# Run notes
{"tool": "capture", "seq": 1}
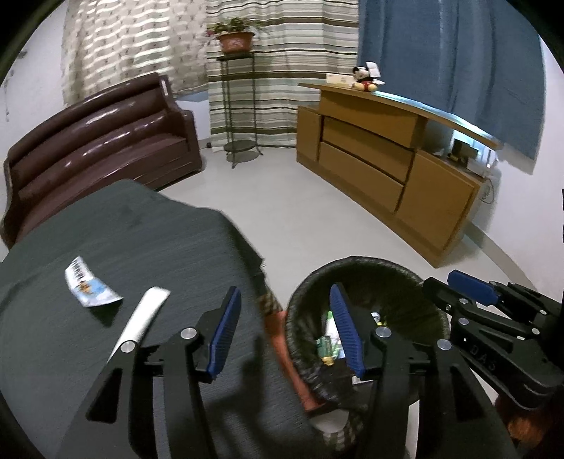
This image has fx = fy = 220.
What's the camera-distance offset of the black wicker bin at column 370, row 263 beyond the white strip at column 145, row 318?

by 193 mm

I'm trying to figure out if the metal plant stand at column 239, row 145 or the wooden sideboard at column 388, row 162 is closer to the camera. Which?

The wooden sideboard is nearer.

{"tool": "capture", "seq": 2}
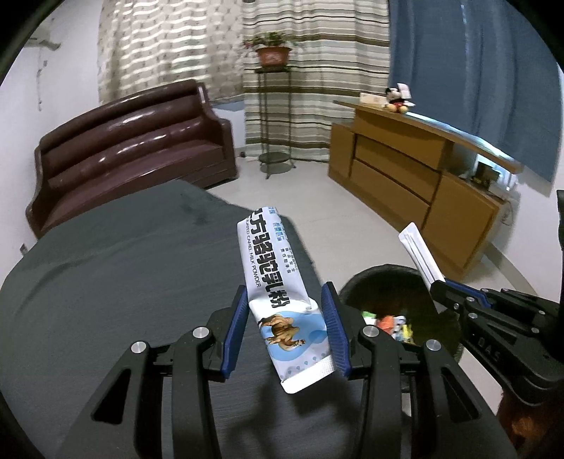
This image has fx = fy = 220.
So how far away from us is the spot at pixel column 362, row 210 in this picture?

I'd say 1372 mm.

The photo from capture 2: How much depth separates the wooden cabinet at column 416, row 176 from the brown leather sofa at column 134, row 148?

Estimated 449 mm.

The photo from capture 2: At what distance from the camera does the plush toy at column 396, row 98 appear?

Looks like 986 mm.

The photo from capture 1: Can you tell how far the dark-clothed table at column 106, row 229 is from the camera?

Around 243 mm.

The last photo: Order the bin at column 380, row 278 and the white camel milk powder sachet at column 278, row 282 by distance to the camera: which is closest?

the white camel milk powder sachet

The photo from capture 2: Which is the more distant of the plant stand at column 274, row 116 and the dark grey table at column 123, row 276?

That would be the plant stand.

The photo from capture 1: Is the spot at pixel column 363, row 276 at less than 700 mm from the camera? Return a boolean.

true

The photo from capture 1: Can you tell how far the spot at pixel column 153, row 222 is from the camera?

I'd say 245 mm.

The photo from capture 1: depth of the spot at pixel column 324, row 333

The spot at pixel column 324, row 333 sits about 327 mm away.

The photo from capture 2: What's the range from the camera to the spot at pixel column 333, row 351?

85 mm or so.

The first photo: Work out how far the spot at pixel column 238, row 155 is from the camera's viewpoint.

Somewhere near 1713 mm.

